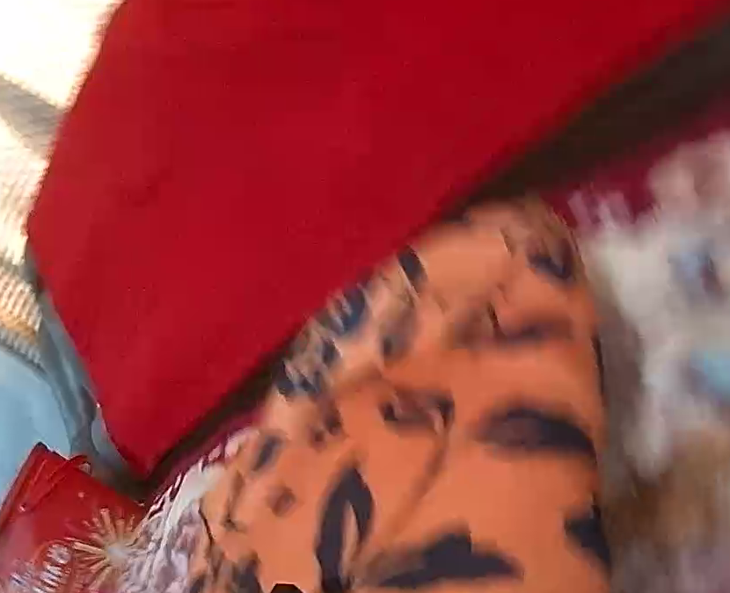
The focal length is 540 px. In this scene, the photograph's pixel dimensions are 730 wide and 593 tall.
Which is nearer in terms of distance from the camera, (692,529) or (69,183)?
(692,529)

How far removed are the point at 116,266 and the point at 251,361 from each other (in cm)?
29.3

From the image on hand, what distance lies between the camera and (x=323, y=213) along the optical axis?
0.492m

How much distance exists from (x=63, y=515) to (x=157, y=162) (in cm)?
47.6

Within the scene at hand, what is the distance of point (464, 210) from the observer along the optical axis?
1.349 ft

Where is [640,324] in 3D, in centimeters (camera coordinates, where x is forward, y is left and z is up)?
(18.6, -10.3, -0.6)

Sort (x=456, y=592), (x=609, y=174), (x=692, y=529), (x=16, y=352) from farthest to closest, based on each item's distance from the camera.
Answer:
(x=16, y=352), (x=609, y=174), (x=692, y=529), (x=456, y=592)

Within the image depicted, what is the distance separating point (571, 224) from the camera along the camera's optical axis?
0.282 m

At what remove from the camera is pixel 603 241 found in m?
0.248

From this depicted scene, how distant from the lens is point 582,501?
0.102 m

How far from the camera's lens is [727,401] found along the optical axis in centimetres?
13.3

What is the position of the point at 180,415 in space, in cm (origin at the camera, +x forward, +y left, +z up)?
(68.9, 25.1, -14.8)

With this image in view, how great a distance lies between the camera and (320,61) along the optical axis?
1.508 feet

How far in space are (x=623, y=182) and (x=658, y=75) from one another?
0.343ft

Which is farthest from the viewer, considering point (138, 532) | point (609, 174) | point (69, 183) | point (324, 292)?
point (69, 183)

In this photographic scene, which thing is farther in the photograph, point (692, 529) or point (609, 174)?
point (609, 174)

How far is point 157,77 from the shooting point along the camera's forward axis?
0.597 meters

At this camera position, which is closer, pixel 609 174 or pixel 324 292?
pixel 609 174

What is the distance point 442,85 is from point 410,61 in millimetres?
37

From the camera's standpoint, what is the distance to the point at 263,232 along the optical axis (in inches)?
21.22

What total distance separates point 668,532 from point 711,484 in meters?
0.019

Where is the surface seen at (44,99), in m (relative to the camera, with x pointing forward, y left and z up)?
(0.904, 0.639, 0.441)

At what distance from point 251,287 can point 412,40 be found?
29.3 centimetres
